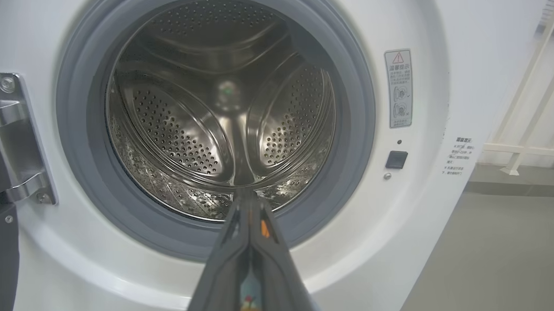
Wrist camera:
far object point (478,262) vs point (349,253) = Point (478,262).
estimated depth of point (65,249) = 269 mm.
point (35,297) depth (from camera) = 275 mm.
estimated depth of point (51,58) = 195 mm.
